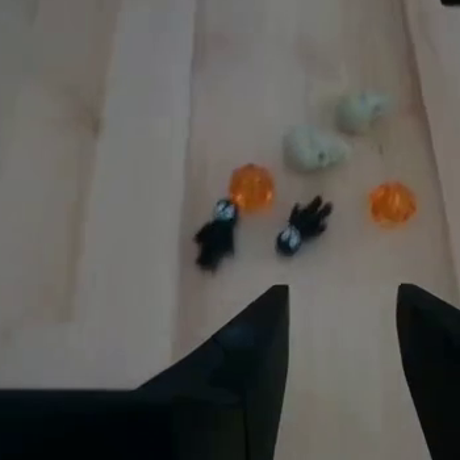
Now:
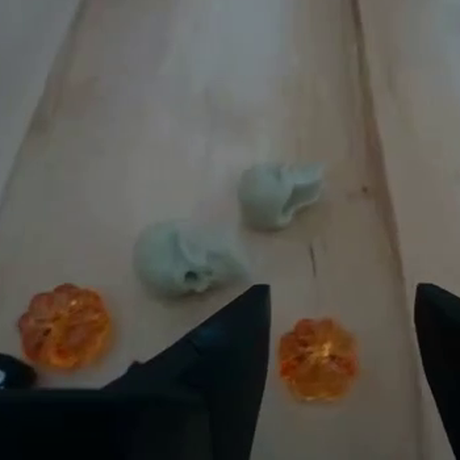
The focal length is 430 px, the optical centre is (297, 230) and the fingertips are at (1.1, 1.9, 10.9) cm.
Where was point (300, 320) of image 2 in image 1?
[381, 183]
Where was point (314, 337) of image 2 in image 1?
[389, 192]
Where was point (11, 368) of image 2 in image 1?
[233, 206]
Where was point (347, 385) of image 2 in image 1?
[410, 215]
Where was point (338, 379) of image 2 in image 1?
[404, 213]
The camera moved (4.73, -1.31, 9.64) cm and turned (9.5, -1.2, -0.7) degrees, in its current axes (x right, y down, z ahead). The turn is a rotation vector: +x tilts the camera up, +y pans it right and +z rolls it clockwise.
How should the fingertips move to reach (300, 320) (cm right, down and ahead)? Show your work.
Match in image 1: (381, 183)
Lens distortion: small
Without the rotation = (381, 183) rotated by (-9.5, 1.2, 0.7) degrees = (390, 256)
Shift in x = 390 − 300 = 90 px
Pixels from centre = 390 − 297 = 93 px
Depth = (focal length × move right − pixels from centre × move ahead) ÷ shift = (430 × 4.73 − 93 × 9.64) ÷ 90 = (2033.9 − 896.52) ÷ 90 = 1137.38 ÷ 90 = 12.6 cm
Right of the camera = (x − centre x) × depth ÷ focal length = (300 − 297) × 12.6 ÷ 430 = 0.1 cm
Down from the camera = (y − centre y) × depth ÷ focal length = (320 − 230) × 12.6 ÷ 430 = 2.6 cm
Offset = (right, down, depth) − fingertips = (0.1, 2.6, 12.6) − (1.1, 1.9, 10.9) = (-1.0, 0.7, 1.7) cm
Between the fingers? maybe
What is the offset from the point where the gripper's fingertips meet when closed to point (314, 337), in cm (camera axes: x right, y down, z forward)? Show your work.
Match in image 1: (389, 192)
Lens distortion: small
Without the rotation = (389, 192) rotated by (-9.5, 1.2, 0.7) degrees = (398, 265)
Shift in x = 398 − 314 = 84 px
Pixels from centre = 398 − 297 = 101 px
Depth = (focal length × move right − pixels from centre × move ahead) ÷ shift = (430 × 4.73 − 101 × 9.64) ÷ 84 = (2033.9 − 973.64) ÷ 84 = 1060.26 ÷ 84 = 12.6 cm
Right of the camera = (x − centre x) × depth ÷ focal length = (314 − 297) × 12.6 ÷ 430 = 0.5 cm
Down from the camera = (y − centre y) × depth ÷ focal length = (337 − 230) × 12.6 ÷ 430 = 3.1 cm
Offset = (right, down, depth) − fingertips = (0.5, 3.1, 12.6) − (1.1, 1.9, 10.9) = (-0.6, 1.2, 1.7) cm
Between the fingers? maybe
